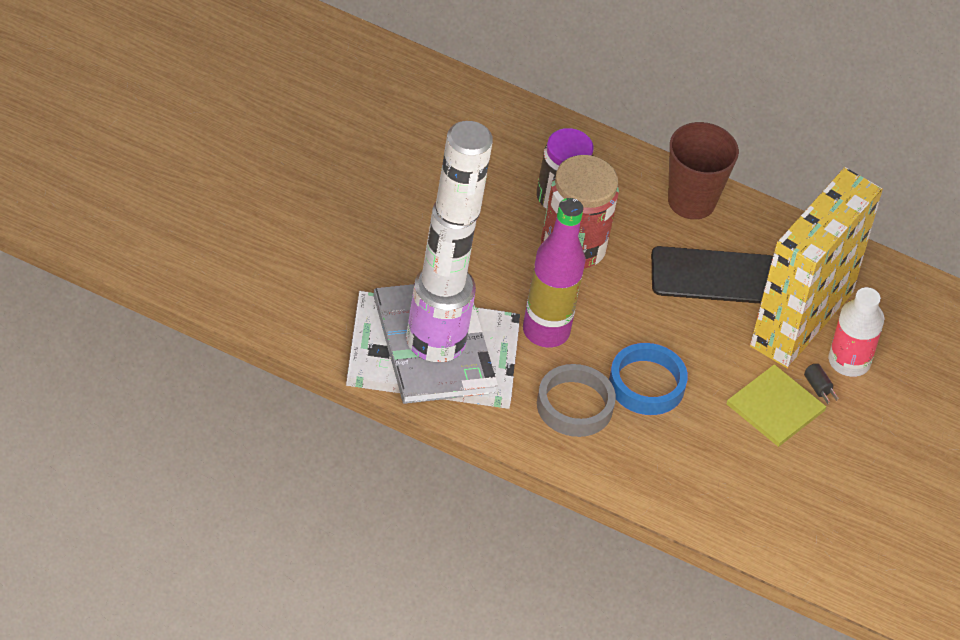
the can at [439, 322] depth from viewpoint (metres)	5.03
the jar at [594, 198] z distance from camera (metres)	5.16
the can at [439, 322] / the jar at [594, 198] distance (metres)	0.28
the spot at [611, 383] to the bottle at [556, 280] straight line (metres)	0.15
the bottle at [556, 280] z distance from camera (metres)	5.07
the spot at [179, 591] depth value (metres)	5.70
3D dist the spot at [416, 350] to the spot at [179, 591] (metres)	0.77
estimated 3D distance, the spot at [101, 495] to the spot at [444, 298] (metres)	0.95
